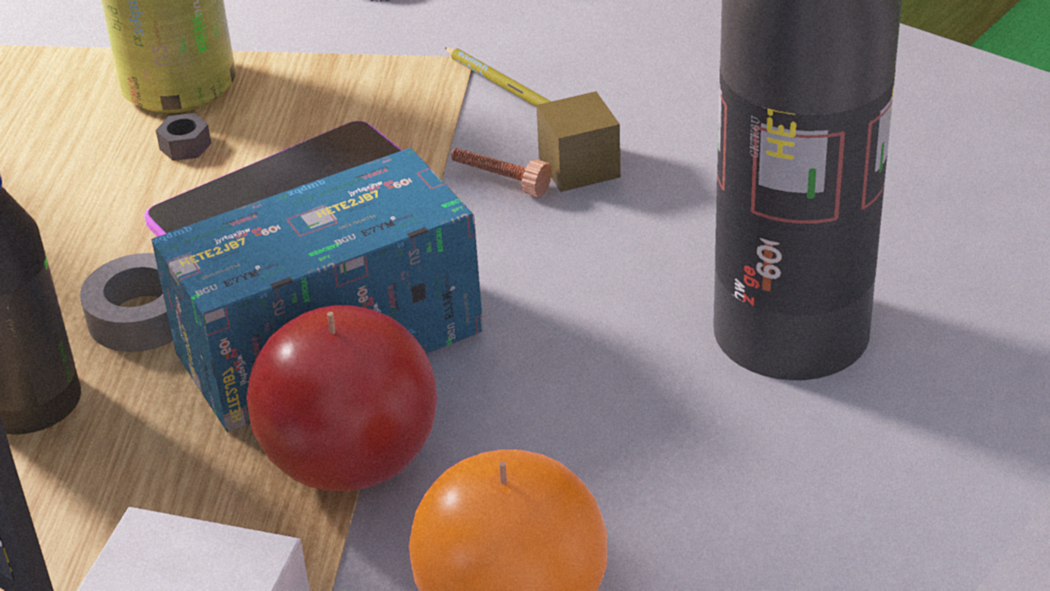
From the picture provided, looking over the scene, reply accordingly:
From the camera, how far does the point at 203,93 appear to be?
1.061 m

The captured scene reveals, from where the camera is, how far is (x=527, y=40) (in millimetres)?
1116

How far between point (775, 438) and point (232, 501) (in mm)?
247

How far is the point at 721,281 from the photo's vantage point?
86.3 centimetres

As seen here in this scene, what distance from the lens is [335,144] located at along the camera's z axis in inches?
40.20

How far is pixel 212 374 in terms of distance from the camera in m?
0.838

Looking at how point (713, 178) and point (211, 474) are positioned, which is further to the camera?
point (713, 178)

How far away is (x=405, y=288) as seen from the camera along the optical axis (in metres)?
0.861

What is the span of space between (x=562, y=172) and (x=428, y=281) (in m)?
0.149

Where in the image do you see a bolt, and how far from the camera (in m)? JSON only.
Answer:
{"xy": [528, 175], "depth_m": 0.980}

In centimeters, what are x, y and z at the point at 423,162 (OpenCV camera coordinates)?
(-4.9, -6.4, 89.1)

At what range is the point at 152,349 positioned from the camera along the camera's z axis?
2.967 feet

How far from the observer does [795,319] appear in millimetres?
844

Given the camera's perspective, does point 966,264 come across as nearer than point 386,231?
No

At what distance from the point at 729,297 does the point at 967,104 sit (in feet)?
0.860

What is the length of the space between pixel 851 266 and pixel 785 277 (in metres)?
0.030

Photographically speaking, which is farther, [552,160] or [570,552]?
[552,160]

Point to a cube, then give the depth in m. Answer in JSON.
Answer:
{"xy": [579, 140], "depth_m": 0.977}

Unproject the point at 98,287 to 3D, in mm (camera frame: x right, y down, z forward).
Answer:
(-212, -4, 914)
